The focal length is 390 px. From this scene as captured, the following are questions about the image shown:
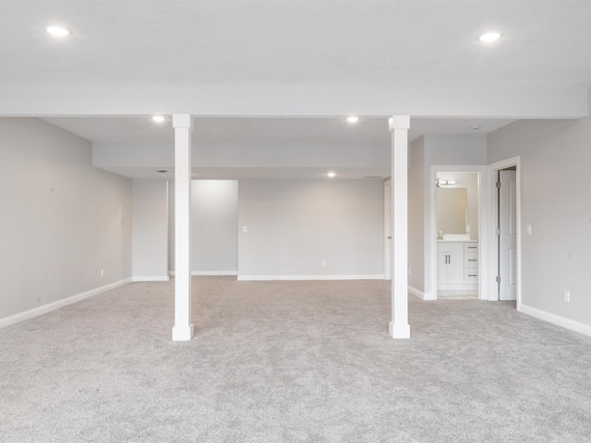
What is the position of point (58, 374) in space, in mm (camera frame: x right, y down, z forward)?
(-1799, 1160, 2949)

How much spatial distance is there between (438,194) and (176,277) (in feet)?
18.7

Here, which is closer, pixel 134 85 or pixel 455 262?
pixel 134 85

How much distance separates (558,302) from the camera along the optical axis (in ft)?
14.3

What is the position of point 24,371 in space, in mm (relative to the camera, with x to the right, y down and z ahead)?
(-2094, 1163, 2999)

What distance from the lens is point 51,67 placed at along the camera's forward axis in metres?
3.40

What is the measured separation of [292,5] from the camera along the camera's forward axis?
2.44 meters

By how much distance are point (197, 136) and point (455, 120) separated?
3.71m

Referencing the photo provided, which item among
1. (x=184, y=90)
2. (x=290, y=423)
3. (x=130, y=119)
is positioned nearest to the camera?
(x=290, y=423)

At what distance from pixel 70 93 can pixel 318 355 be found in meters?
3.44

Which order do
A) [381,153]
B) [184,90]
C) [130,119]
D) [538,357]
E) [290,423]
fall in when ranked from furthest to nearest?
[381,153], [130,119], [184,90], [538,357], [290,423]

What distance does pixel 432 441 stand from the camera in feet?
6.57

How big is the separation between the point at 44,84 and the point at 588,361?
5.48 meters

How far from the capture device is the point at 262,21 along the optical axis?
2638 mm

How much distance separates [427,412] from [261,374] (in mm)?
1222

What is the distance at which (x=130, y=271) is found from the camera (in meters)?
7.92

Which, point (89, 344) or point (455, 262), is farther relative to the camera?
point (455, 262)

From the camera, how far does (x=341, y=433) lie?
6.85 feet

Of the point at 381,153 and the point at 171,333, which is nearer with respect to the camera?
the point at 171,333

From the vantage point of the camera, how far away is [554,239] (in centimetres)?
441

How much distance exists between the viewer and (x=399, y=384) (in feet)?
8.96

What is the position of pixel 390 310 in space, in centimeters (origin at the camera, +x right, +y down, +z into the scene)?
(126, 119, 515)

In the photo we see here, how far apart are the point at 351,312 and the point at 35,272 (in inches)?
159
